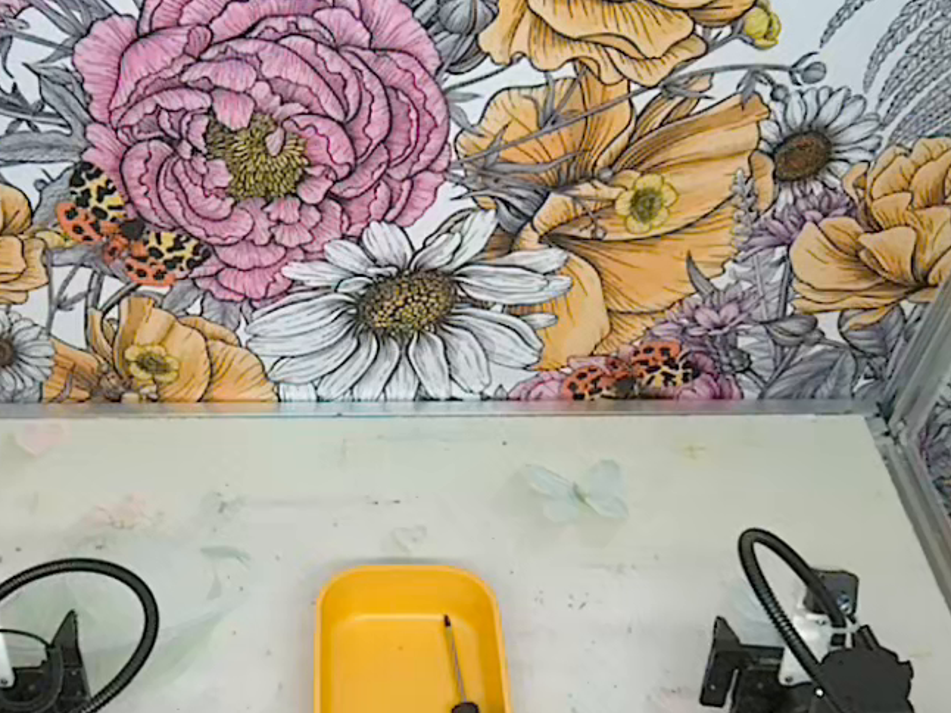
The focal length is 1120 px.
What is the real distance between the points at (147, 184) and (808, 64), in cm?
60.5
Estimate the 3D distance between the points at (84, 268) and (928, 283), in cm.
86.9
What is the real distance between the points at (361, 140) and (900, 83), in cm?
48.2
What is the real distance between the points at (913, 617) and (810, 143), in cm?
46.0
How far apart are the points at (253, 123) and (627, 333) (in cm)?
46.6
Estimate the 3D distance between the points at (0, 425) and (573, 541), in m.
0.63
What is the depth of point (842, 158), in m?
1.05
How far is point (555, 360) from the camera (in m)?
1.24
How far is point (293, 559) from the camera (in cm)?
110.5
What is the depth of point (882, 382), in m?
1.26
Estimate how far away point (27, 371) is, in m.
1.25
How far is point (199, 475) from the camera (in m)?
1.20
